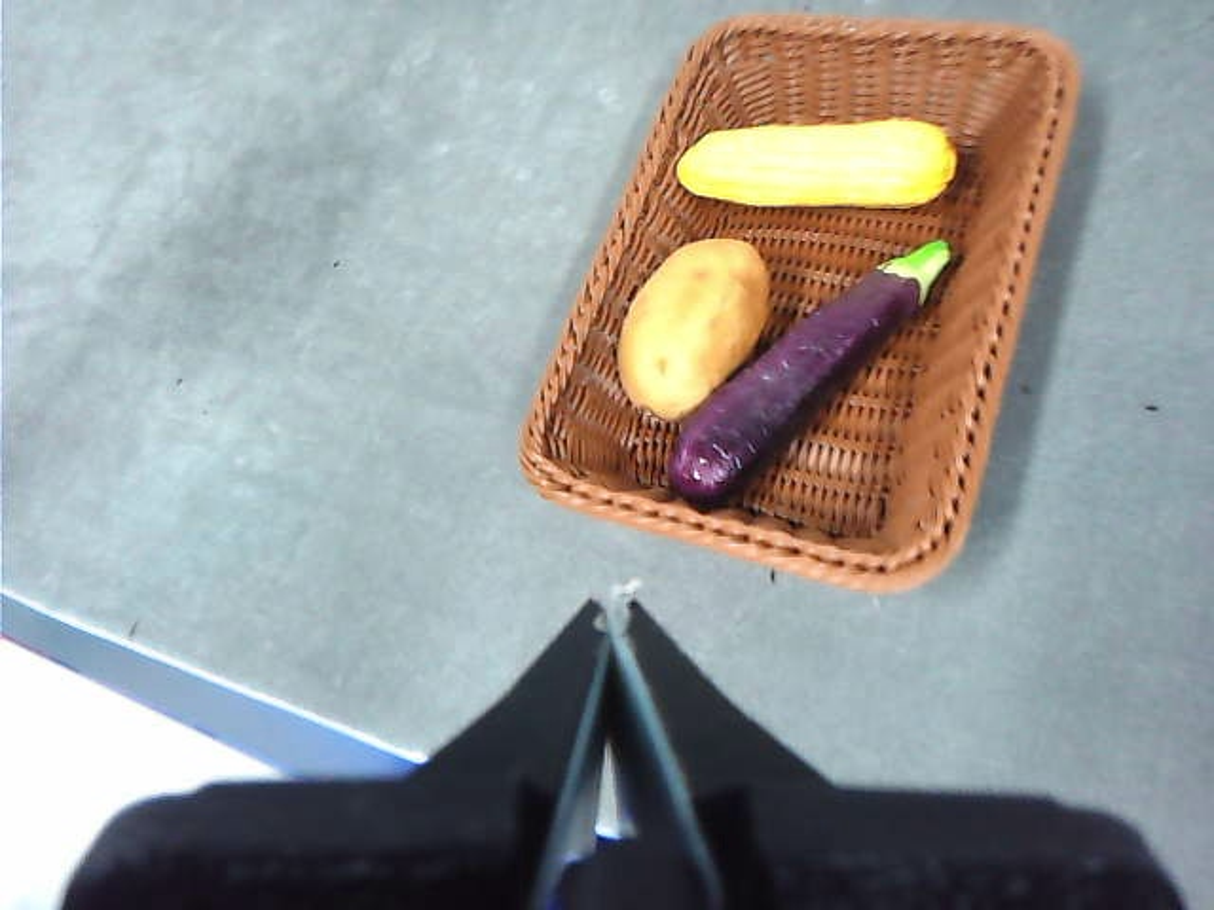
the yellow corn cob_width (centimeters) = 3.8
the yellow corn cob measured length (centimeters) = 13.5
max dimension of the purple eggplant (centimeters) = 17.2
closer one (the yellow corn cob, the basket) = basket
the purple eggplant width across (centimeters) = 3.3
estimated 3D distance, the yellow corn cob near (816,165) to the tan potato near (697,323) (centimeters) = 10.8
